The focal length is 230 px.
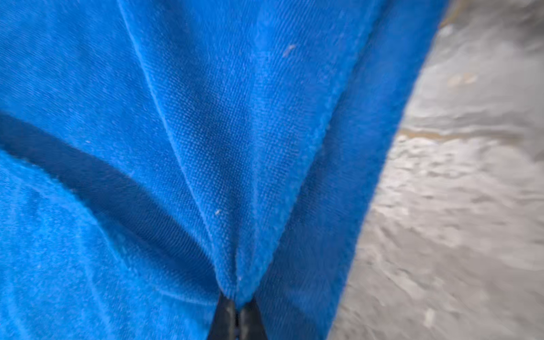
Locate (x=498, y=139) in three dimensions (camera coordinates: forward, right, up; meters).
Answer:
(0.087, 0.072, 0.010)

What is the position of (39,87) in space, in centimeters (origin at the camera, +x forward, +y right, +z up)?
(9.2, -11.1, 3.7)

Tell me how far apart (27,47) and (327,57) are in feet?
0.457

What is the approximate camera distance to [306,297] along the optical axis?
9.5 centimetres

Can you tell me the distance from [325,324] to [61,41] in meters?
0.162

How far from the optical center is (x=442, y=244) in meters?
0.091

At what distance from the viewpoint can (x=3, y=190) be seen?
0.321 ft

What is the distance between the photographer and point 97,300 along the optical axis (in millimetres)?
97

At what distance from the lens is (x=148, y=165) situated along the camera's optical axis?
9.0cm

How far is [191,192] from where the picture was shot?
92 mm

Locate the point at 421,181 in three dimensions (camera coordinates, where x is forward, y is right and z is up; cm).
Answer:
(9.1, 5.2, -0.3)

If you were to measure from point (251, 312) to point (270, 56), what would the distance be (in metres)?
0.083

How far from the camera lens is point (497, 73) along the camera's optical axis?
3.39 inches

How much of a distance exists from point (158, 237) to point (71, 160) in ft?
0.170

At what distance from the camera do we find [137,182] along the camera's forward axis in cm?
9.0

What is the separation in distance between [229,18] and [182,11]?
0.018 metres

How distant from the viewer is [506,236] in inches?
3.50
